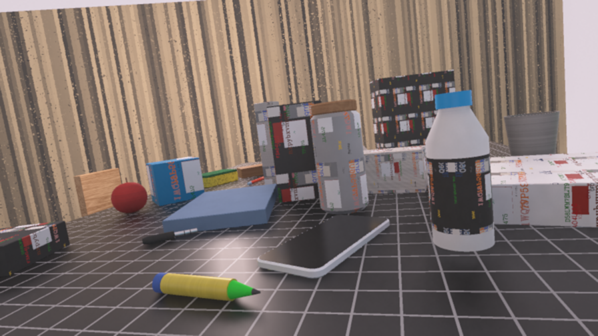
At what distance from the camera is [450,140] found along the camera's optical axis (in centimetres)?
29.7

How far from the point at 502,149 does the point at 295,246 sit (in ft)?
2.566

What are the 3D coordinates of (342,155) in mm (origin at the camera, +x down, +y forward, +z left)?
(-16, 458, -56)

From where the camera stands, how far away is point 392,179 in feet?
1.822

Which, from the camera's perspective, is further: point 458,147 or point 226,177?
point 226,177

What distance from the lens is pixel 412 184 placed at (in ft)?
1.783

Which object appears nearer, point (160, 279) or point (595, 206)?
point (160, 279)

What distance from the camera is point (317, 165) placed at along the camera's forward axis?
0.483 metres

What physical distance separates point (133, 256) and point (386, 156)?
38.2cm

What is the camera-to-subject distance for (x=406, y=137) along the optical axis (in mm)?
692

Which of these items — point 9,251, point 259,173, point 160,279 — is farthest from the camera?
point 259,173

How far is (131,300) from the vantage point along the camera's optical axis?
291mm

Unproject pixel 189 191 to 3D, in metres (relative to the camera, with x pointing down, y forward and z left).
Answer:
(0.048, 0.730, 0.228)

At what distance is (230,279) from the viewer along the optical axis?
0.269m

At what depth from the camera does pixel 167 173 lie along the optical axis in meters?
0.706

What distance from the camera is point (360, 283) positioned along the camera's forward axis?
270 mm

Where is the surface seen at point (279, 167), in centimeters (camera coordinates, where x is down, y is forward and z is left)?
(-0.1, 58.6, 3.2)

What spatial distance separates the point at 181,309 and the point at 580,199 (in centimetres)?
36.3

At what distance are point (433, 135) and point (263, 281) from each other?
7.68 inches

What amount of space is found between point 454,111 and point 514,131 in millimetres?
308

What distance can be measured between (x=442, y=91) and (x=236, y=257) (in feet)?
1.759

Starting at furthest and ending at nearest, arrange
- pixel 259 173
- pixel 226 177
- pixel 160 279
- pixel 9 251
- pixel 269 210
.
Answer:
pixel 259 173 > pixel 226 177 > pixel 269 210 > pixel 9 251 > pixel 160 279
